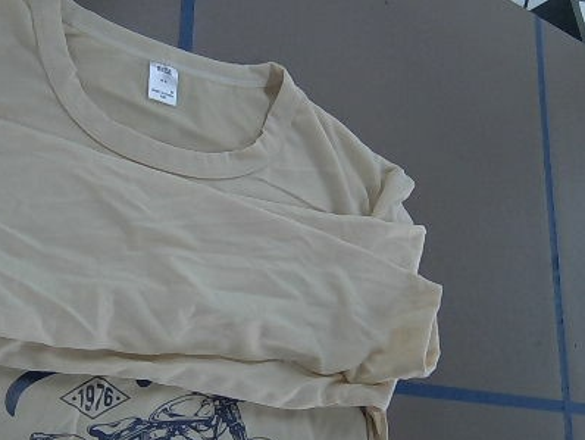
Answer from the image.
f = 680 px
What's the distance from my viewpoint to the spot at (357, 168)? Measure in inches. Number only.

20.8

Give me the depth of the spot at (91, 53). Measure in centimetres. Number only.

41.4

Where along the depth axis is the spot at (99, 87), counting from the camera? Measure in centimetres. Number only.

41.0

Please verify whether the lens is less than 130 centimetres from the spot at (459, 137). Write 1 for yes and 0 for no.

1

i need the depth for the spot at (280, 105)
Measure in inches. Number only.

19.3

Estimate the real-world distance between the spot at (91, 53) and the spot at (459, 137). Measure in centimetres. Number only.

33.8

